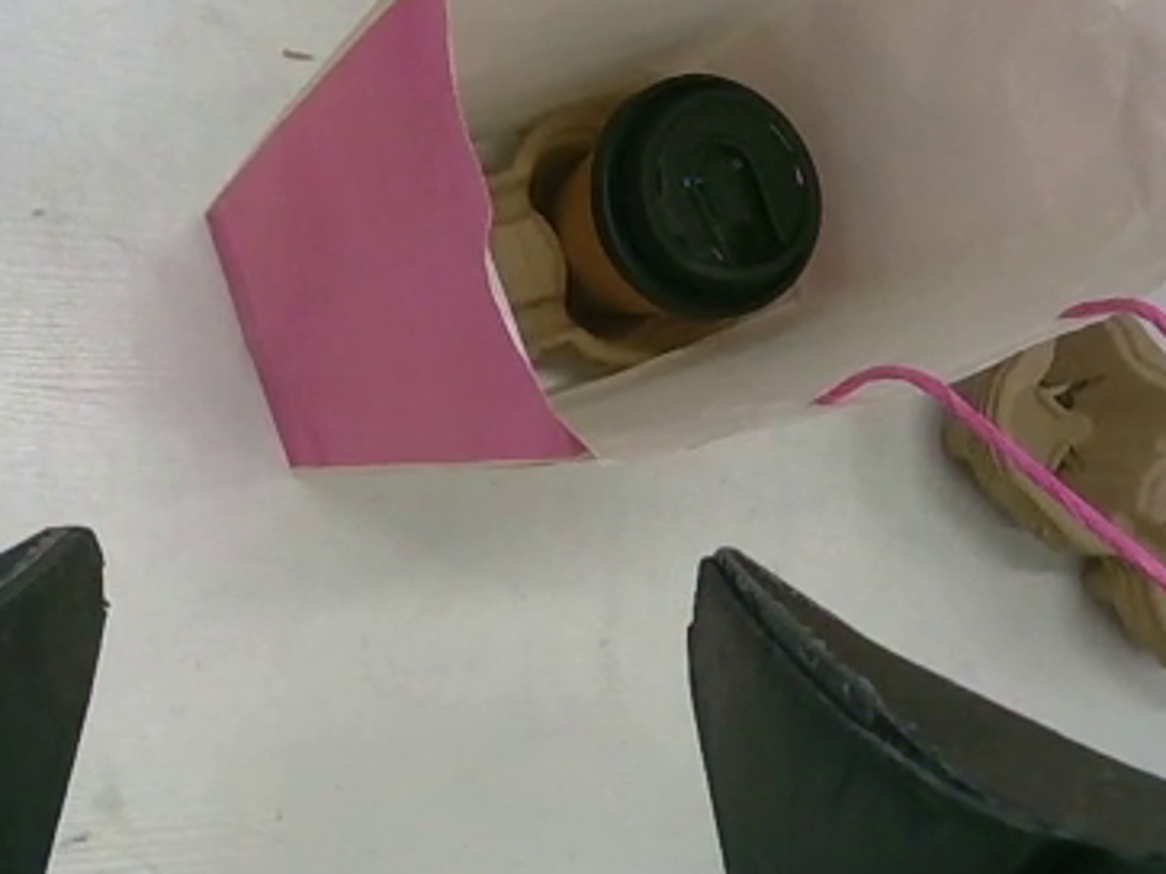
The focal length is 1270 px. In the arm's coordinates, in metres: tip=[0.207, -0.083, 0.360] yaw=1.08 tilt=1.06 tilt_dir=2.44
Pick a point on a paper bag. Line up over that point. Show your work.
Paper bag: at (987, 8)
Where the gripper would land: (110, 579)
Gap right in the image ≈ 0.231 m
Gap up in the image ≈ 0.173 m
Image right, in the arm's axes = (cos(yaw), sin(yaw)) = (cos(1.08), sin(1.08)) = (0.471, 0.882)
Image up, in the arm's axes = (-sin(yaw), cos(yaw)) = (-0.882, 0.471)
Move = gap right * image right + gap up * image up = 0.231 * (0.471, 0.882) + 0.173 * (-0.882, 0.471) = (-0.044, 0.285) m
Target = tip + move = (0.207, -0.083) + (-0.044, 0.285) = (0.163, 0.202) m
Distance to move = sqrt((-0.044)^2 + 0.285^2) = 0.288 m
Lined up before moving (within 0.02 m)? 0.288 >= 0.02, so no
